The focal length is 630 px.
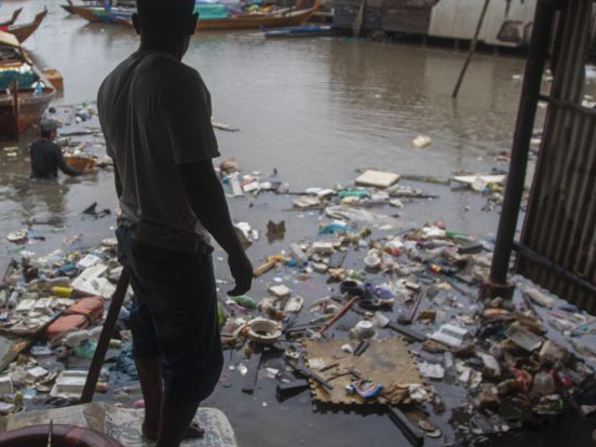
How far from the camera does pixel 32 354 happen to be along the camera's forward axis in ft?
15.5

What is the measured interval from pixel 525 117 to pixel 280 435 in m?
3.28

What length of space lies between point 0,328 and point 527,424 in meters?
4.00

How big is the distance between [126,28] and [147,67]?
103ft

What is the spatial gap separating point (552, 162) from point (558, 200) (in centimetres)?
31

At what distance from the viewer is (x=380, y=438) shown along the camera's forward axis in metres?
4.31

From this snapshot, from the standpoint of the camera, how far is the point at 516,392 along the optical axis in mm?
4845

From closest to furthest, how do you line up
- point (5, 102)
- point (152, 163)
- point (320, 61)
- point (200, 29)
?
point (152, 163)
point (5, 102)
point (320, 61)
point (200, 29)

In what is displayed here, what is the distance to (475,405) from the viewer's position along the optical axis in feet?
15.4

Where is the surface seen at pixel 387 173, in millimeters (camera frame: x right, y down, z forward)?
(1258, -752, 9882)

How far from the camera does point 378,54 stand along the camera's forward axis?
958 inches

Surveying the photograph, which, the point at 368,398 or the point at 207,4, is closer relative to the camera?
the point at 368,398

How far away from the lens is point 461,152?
449 inches

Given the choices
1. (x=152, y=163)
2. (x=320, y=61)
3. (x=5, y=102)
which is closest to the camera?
(x=152, y=163)

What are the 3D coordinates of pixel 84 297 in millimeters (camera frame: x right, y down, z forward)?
(-1945, 677, 5520)

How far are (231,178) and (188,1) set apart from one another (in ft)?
22.1

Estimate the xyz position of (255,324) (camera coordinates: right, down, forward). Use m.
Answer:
(-0.37, 0.83, 5.23)

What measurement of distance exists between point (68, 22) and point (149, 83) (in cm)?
3698

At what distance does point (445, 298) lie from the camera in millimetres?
6209

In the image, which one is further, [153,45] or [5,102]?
[5,102]

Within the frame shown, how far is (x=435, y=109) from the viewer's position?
14.9 metres

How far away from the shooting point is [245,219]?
310 inches
